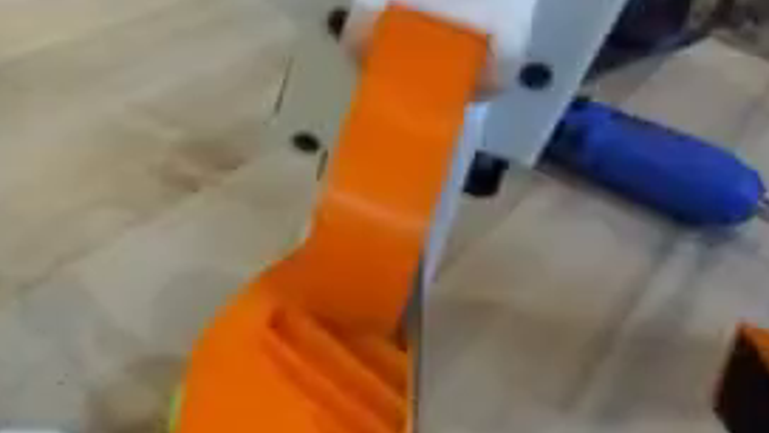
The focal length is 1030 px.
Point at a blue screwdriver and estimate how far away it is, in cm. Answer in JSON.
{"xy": [665, 168], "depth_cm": 59.7}
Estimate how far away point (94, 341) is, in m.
0.45
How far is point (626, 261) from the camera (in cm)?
56.8
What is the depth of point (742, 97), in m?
0.80
